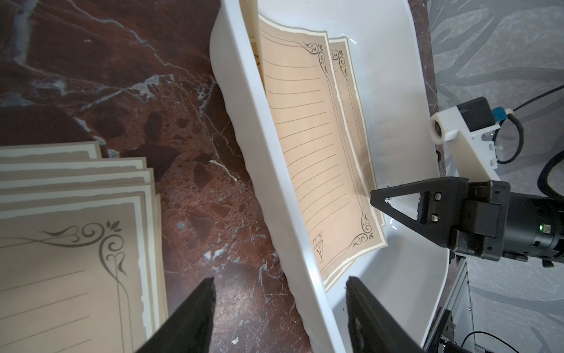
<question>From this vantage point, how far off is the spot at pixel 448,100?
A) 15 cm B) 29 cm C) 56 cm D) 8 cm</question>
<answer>C</answer>
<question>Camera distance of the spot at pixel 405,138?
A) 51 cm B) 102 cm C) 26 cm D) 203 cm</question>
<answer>C</answer>
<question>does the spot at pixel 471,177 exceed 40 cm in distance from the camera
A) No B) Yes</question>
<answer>A</answer>
